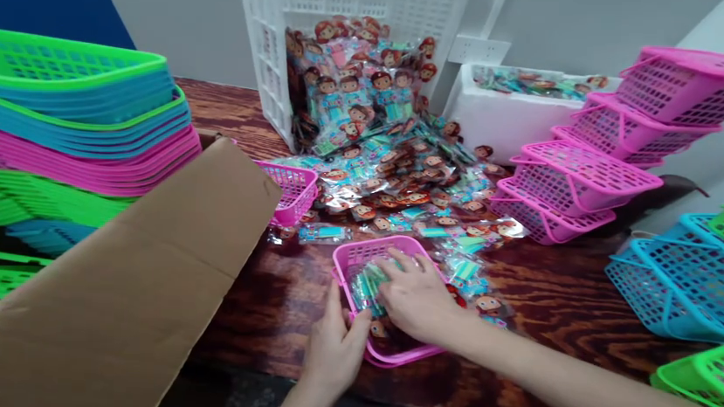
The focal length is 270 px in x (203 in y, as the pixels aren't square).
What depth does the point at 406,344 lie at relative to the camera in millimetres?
356

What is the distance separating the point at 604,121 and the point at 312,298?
70.1 cm

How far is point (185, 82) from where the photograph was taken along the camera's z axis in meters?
1.160

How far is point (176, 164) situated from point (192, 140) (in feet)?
0.154

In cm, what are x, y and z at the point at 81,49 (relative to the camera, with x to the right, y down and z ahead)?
(-26.0, -18.8, 25.8)

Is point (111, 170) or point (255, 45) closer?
point (111, 170)

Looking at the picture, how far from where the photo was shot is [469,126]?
77.1cm

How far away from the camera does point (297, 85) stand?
25.49 inches

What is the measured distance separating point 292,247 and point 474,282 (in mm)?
340

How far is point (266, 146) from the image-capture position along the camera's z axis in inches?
32.12

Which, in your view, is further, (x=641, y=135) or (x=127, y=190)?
(x=641, y=135)

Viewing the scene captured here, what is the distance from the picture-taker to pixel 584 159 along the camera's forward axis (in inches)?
20.57

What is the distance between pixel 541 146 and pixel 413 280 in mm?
473

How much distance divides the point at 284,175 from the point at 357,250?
31.3cm

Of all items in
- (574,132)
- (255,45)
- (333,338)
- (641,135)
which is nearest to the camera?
(333,338)

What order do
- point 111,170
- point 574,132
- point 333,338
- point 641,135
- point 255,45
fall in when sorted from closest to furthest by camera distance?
point 111,170, point 333,338, point 641,135, point 574,132, point 255,45

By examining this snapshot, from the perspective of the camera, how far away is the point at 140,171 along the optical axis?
0.243 meters

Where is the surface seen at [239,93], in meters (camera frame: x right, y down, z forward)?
(-0.488, -0.572, 1.112)

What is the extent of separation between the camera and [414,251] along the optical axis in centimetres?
42.8

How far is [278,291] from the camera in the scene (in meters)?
0.429

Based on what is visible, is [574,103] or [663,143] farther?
[574,103]

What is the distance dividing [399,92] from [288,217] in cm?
46.5

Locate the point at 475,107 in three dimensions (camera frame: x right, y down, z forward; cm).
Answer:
(28.5, -31.7, 72.0)
